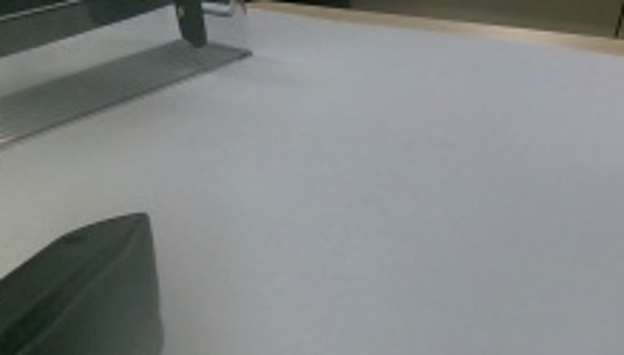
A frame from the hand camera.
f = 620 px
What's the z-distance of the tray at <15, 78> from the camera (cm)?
40.0 cm

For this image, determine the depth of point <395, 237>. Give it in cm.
26.2 cm

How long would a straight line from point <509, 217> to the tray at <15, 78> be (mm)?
306 mm

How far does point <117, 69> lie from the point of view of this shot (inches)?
17.4 in

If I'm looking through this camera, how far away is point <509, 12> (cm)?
159.1 cm

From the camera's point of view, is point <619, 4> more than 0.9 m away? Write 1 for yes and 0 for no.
1

